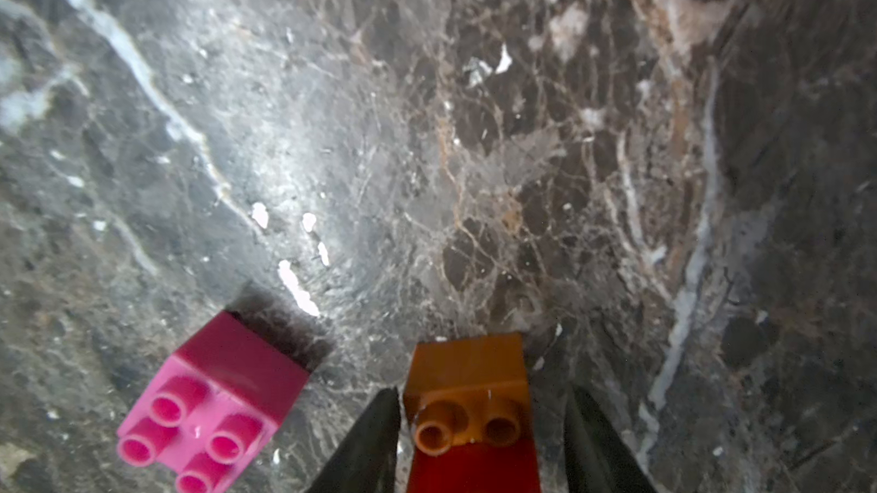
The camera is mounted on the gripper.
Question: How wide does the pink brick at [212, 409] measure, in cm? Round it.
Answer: Close to 3 cm.

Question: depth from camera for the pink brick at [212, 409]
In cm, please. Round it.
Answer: About 9 cm from the camera.

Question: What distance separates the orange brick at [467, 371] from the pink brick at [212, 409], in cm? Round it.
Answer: Best guess: 7 cm.

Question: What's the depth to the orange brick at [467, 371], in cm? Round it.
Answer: The depth is 10 cm.

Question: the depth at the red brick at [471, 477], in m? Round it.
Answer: Approximately 0.09 m.

